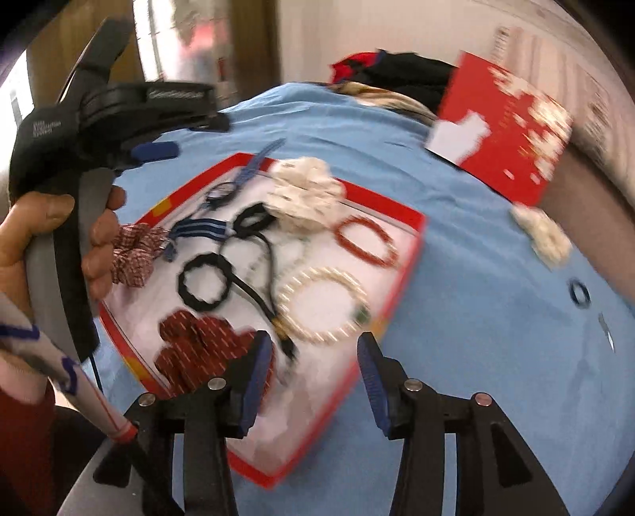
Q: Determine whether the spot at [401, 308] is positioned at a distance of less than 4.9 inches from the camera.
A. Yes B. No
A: B
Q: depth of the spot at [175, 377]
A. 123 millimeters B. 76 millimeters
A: A
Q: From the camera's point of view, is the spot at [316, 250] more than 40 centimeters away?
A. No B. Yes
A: A
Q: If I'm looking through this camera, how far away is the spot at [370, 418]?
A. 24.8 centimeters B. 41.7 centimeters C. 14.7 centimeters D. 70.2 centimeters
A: C
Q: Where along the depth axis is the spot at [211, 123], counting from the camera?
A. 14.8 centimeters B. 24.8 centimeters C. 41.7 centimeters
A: A
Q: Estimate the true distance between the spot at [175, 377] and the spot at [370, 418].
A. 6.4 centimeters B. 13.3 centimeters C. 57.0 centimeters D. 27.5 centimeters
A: B
